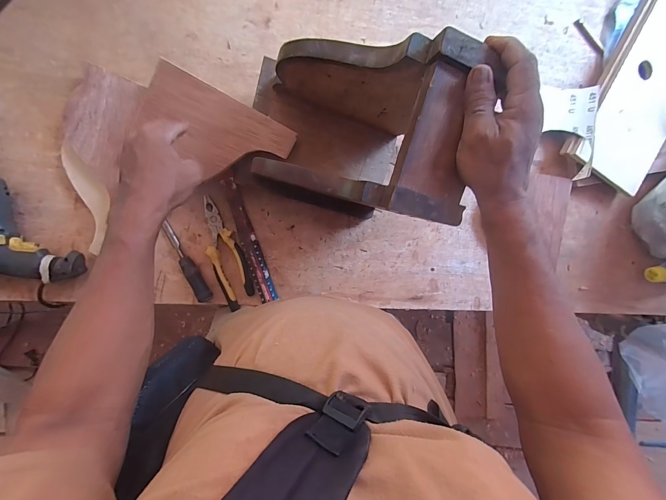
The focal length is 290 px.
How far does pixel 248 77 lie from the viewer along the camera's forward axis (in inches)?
21.26

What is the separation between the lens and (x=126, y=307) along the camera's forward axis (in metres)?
0.306

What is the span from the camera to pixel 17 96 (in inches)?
19.91

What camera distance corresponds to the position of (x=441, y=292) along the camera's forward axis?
23.59 inches

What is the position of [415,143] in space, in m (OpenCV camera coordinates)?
(0.078, -0.101, 0.280)

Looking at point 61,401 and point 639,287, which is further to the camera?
point 639,287

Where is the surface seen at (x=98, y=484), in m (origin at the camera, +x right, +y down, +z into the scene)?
(-0.171, 0.170, 0.214)

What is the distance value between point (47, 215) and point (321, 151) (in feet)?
1.658

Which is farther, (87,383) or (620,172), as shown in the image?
(620,172)

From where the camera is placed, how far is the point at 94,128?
49.4cm

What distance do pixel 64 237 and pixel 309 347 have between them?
55.0 centimetres

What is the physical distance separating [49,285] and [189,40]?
50.4 cm

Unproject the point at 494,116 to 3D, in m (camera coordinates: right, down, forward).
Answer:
(0.146, -0.121, 0.267)

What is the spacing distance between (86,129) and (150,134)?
0.264 m

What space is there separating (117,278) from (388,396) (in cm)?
28.8

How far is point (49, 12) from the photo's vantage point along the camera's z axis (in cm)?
50.7

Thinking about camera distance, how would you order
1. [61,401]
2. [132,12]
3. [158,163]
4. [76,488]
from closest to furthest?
[76,488]
[61,401]
[158,163]
[132,12]

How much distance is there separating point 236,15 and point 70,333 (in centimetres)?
56.3

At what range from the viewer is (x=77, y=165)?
504mm

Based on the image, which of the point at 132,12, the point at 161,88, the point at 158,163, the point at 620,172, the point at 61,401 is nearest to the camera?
the point at 61,401

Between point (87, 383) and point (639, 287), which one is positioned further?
point (639, 287)

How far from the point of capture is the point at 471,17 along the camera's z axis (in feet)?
1.854

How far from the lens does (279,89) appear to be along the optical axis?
0.482m
